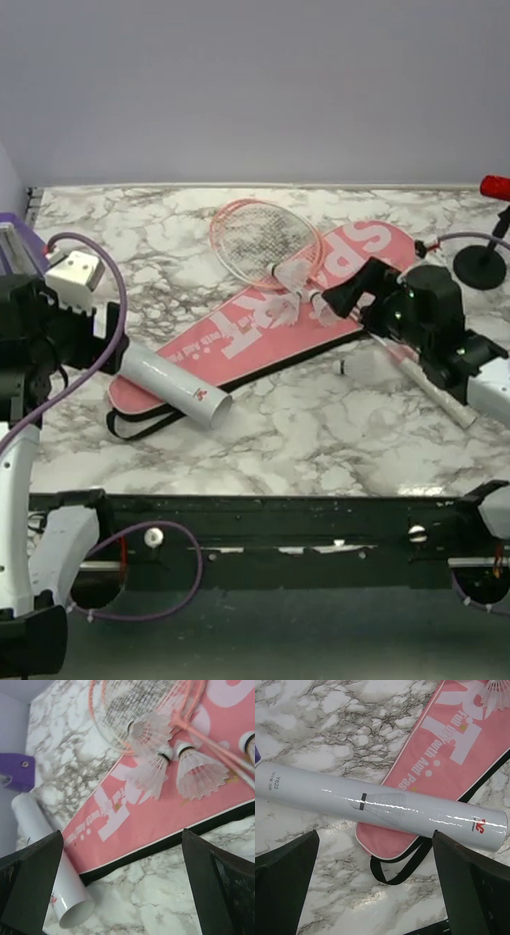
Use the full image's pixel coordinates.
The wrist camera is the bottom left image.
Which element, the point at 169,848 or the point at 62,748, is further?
the point at 62,748

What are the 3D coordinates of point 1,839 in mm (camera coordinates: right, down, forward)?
(-421, 106, 699)

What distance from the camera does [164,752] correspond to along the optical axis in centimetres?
31.0

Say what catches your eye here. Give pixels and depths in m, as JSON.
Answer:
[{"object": "bag", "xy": [215, 737], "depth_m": 0.280}]

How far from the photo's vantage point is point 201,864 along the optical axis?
10.9 centimetres

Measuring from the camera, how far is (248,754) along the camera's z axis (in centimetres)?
24.7

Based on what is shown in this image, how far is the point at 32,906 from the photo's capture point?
0.337ft

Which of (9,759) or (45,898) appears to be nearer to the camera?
(45,898)

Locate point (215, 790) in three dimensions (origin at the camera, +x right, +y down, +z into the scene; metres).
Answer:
(0.117, -0.023, 0.274)

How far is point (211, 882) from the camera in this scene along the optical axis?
0.312ft

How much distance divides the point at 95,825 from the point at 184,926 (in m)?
0.233

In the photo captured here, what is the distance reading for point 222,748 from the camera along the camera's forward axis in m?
0.261

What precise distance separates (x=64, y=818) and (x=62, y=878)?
18.2 centimetres

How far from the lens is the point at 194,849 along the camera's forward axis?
0.120 metres

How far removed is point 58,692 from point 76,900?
1.886 feet

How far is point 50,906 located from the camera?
1.711 feet

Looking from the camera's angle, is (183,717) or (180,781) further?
(183,717)

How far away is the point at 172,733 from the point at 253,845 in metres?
0.186
